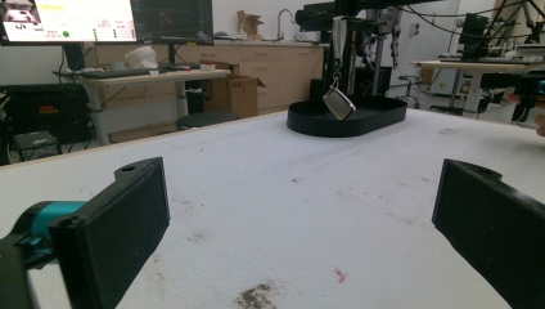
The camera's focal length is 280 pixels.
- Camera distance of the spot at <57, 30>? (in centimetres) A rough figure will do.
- About 131 centimetres from the camera.
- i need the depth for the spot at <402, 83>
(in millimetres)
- It's about 3778 millimetres away.
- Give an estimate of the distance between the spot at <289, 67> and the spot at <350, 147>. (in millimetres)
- They're about 2899 millimetres apart.
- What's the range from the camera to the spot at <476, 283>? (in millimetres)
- Approximately 172 millimetres.
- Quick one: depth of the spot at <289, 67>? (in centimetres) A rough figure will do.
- Somewhere near 314 centimetres.
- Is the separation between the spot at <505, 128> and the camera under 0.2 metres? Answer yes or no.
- No.
